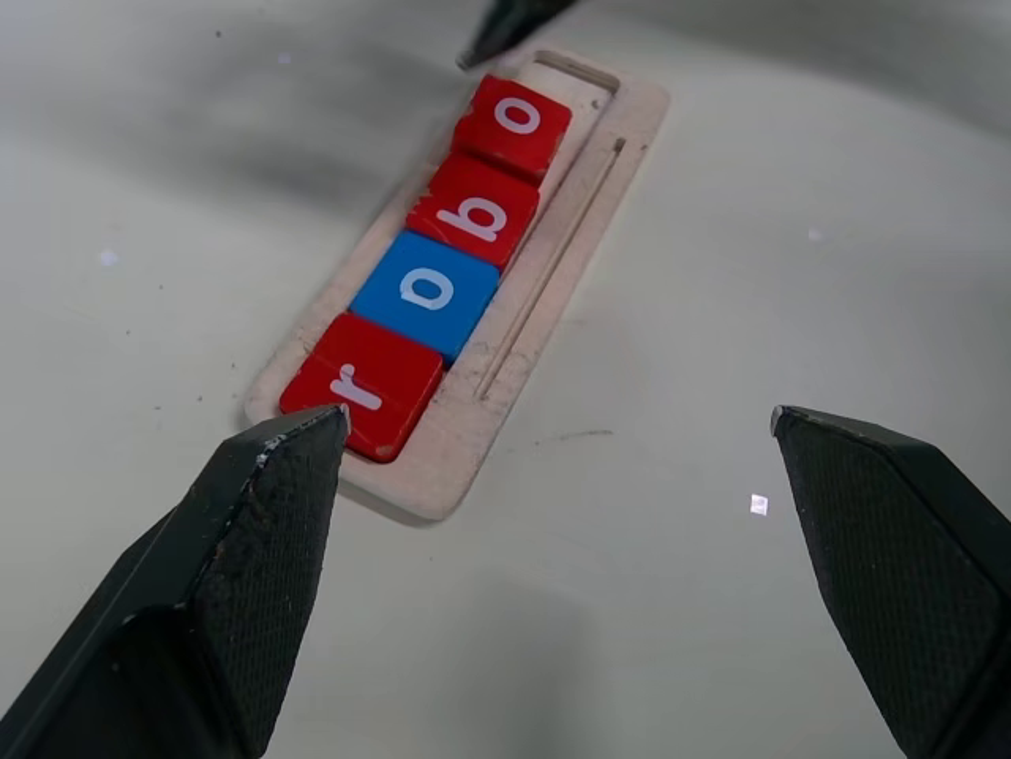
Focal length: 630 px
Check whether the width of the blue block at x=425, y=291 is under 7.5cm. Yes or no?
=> yes
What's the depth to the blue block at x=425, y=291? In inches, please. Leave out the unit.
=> 6.5
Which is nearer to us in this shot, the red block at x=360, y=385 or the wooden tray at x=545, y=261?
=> red block
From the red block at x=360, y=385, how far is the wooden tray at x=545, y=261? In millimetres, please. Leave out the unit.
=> 65
